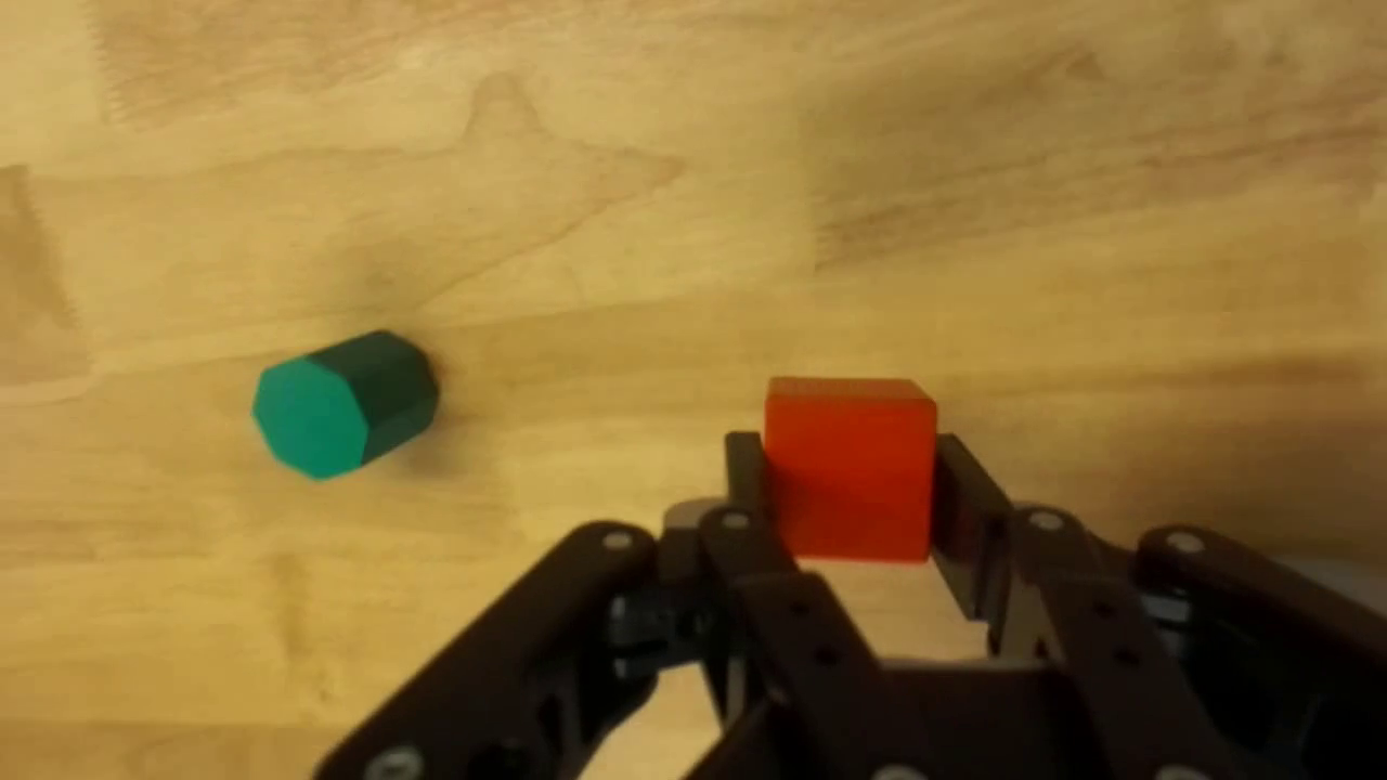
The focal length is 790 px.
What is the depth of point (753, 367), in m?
0.235
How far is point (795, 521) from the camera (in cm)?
15.3
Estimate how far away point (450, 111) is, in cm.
23.4
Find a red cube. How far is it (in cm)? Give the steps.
Location: (852, 478)
Opposite edges: (766, 465), (933, 472)
Apparent size = sqrt((933 - 766)^2 + (472 - 465)^2) = 167 px
Physical size ≈ 3.1 cm
Depth = focal length * physical size / apparent size = 790 * 3.1 / 167 = 14.7 cm
